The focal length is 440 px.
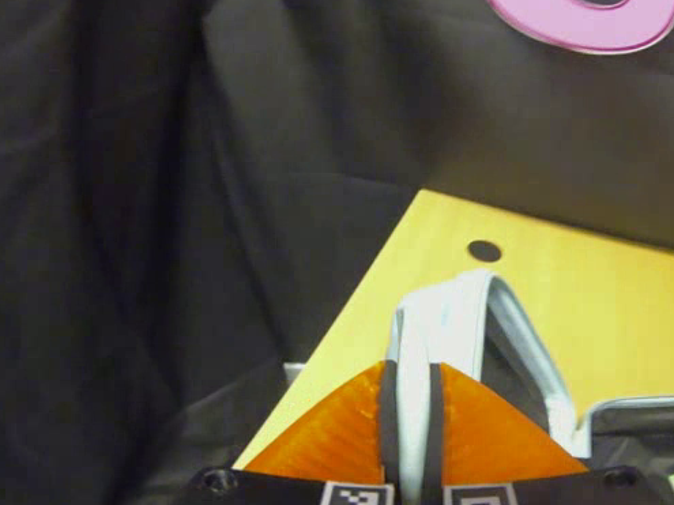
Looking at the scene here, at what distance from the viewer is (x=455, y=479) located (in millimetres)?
80

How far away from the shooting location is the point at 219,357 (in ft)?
3.01

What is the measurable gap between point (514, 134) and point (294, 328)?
707 millimetres

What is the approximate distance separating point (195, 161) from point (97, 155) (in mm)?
208

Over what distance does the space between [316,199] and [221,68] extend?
311mm

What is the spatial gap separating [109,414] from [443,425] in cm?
74.8

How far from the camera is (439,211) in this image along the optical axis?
678 millimetres

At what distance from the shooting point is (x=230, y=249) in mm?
850

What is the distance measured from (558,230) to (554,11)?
388mm

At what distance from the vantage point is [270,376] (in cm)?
104.9

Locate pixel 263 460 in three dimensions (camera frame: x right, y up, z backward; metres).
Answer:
(-0.019, -0.056, -0.092)

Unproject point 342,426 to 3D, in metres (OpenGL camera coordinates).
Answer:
(0.000, -0.052, -0.106)

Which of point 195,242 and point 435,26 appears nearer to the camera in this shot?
point 435,26

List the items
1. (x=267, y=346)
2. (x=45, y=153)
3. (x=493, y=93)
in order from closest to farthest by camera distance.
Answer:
(x=45, y=153), (x=493, y=93), (x=267, y=346)

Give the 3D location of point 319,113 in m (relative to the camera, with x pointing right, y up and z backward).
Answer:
(-0.034, 0.253, -0.674)

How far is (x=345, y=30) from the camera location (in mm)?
581

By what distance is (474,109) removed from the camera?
23.11 inches

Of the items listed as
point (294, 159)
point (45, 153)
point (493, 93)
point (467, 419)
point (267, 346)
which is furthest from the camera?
point (267, 346)

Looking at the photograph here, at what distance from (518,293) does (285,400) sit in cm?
32.7

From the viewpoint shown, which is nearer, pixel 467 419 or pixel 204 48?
pixel 467 419

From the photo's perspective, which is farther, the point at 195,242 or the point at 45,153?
the point at 195,242

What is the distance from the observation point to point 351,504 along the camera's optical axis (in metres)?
0.07

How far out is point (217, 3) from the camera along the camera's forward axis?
55.1 cm
